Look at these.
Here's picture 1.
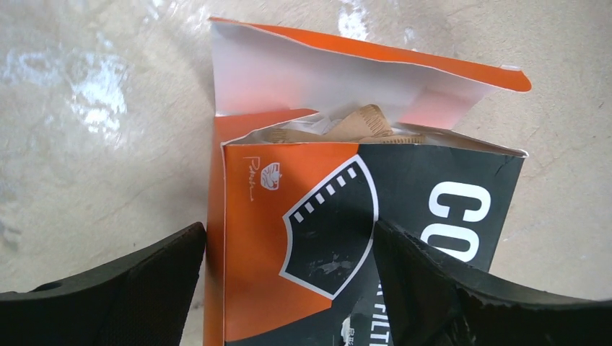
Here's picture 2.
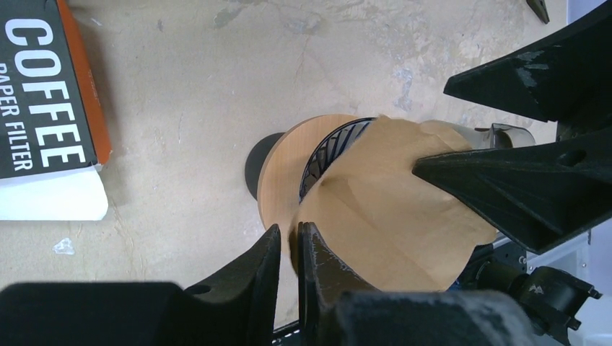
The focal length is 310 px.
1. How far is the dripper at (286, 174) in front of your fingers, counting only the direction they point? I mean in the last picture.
I'd say 65 mm.
